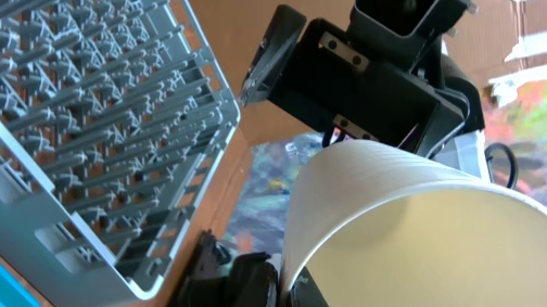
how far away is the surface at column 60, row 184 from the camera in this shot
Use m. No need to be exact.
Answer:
0.41
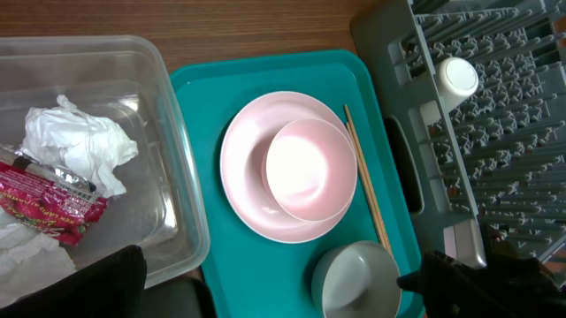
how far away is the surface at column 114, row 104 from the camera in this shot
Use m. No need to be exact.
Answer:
0.30
